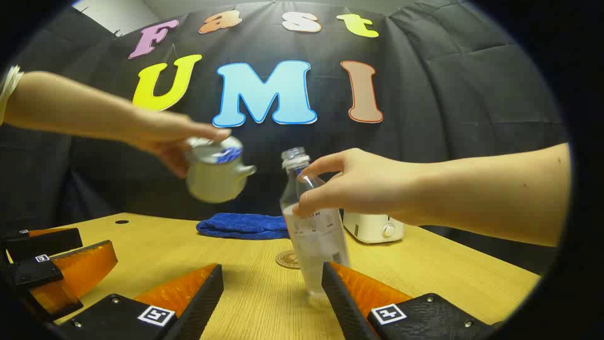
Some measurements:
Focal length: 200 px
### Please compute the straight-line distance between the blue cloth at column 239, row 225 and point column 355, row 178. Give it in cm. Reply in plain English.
Between the blue cloth at column 239, row 225 and point column 355, row 178, the distance is 42.3 cm.

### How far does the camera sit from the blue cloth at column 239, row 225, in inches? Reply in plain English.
The blue cloth at column 239, row 225 is at a depth of 18.7 in.

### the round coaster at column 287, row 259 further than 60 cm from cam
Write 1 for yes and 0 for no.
0

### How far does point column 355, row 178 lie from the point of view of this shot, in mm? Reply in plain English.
From where the picture was taken, point column 355, row 178 is about 138 mm away.

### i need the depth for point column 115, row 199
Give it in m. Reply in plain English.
Point column 115, row 199 is at a depth of 0.502 m.

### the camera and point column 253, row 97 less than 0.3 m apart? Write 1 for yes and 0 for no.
0

